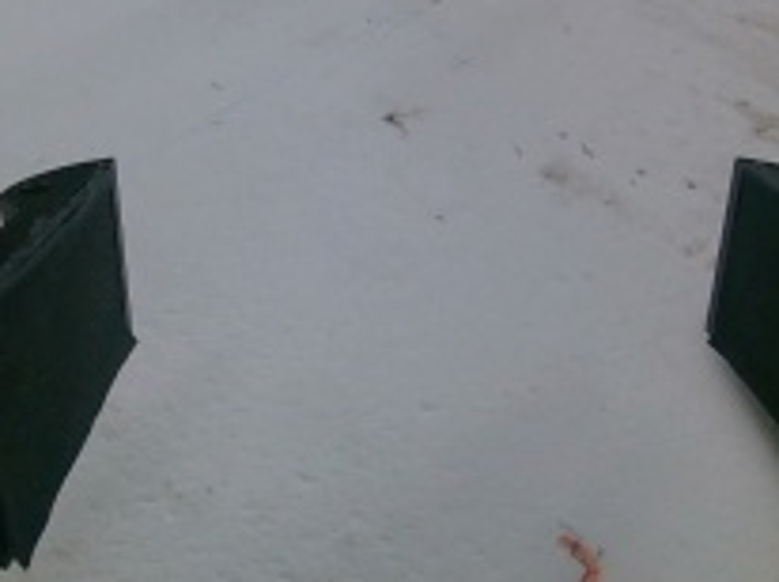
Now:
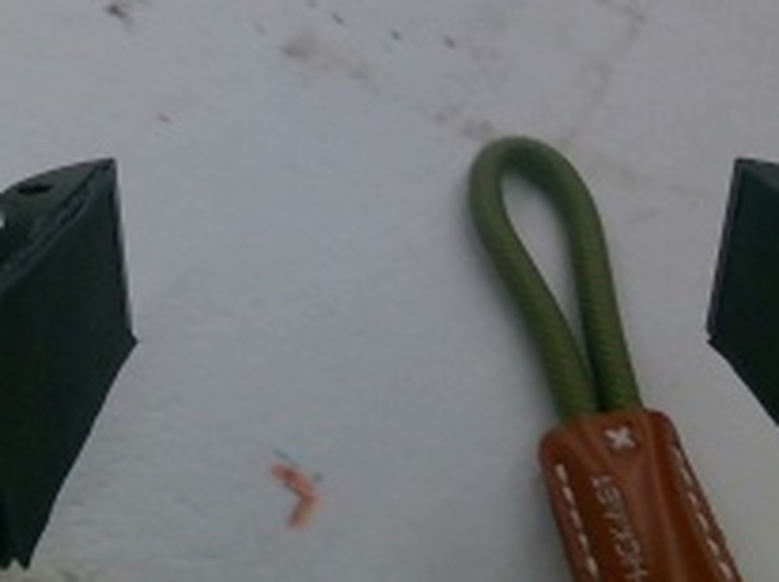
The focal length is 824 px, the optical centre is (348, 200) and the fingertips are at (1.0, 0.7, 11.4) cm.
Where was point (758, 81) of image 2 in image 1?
out of view
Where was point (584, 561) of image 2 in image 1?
out of view
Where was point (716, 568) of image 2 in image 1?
out of view
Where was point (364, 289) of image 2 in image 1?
[630, 390]
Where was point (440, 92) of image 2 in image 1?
[686, 227]
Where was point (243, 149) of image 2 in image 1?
[512, 253]
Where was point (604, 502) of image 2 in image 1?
out of view
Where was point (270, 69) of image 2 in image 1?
[530, 187]
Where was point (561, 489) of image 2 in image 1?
out of view
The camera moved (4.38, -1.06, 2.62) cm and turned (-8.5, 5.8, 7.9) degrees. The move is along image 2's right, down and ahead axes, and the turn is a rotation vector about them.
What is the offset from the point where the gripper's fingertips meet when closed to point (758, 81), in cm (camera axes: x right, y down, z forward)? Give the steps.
Match in image 1: out of view, so can't triangulate
Depth by eye: about 20.3 cm
Right of the camera = (x - centre x) * depth / focal length = (758 - 348) * 20.3 / 824 = 10.1 cm
Down from the camera = (y - centre y) * depth / focal length = (81 - 200) * 20.3 / 824 = -2.9 cm
From the fingertips = (right, down, depth) - fingertips = (10.1, -2.9, 20.3) - (1.0, 0.7, 11.4) = (9.1, -3.6, 8.9) cm
Would the fingertips close on that exact spot? no
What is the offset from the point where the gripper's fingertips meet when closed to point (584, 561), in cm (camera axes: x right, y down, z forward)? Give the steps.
Match in image 1: out of view, so can't triangulate
Depth by eye: about 12.4 cm
Right of the camera = (x - centre x) * depth / focal length = (584 - 348) * 12.4 / 824 = 3.6 cm
Down from the camera = (y - centre y) * depth / focal length = (561 - 200) * 12.4 / 824 = 5.4 cm
From the fingertips = (right, down, depth) - fingertips = (3.6, 5.4, 12.4) - (1.0, 0.7, 11.4) = (2.6, 4.7, 1.0) cm
Would the fingertips close on that exact spot? no
